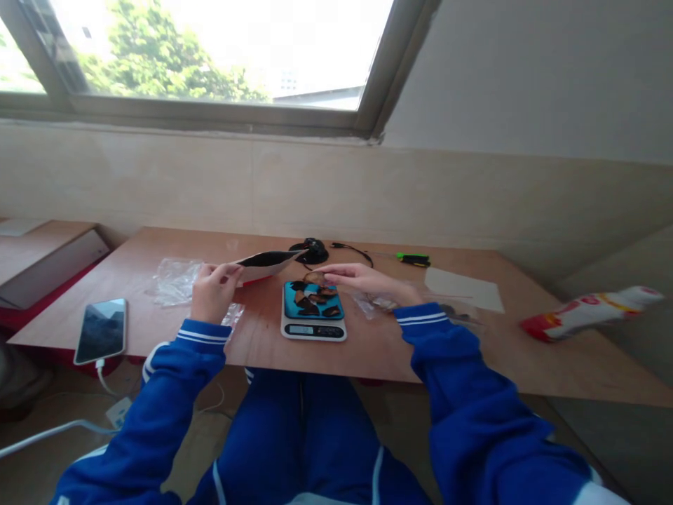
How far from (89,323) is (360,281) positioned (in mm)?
536

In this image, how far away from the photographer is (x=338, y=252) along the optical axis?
2.466ft

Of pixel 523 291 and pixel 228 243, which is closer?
pixel 228 243

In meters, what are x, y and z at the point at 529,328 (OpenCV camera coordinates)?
(0.385, 0.216, 0.602)

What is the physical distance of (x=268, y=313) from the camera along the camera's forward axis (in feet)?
1.571

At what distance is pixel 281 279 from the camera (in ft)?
1.913

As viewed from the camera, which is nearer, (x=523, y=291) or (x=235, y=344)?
(x=235, y=344)

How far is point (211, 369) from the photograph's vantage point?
0.841 ft

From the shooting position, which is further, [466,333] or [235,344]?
[235,344]

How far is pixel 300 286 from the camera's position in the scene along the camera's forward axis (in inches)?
21.04

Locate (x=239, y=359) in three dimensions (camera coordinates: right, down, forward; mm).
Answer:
(-177, 267, 381)

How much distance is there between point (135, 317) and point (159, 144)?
0.562 m

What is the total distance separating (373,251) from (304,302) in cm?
38.7

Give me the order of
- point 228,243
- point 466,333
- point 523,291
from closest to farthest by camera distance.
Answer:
point 466,333, point 228,243, point 523,291

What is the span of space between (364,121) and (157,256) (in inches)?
27.02

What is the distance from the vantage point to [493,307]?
0.661 m

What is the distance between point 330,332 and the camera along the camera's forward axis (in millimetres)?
474

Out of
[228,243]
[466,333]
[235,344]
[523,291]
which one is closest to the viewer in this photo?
[466,333]

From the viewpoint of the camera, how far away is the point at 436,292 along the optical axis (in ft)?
2.209

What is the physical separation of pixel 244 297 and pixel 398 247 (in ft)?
1.850

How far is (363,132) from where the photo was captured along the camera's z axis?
55.9 centimetres

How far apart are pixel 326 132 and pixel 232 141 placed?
226mm

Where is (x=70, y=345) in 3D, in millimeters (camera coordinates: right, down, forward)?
(-481, 231, 293)
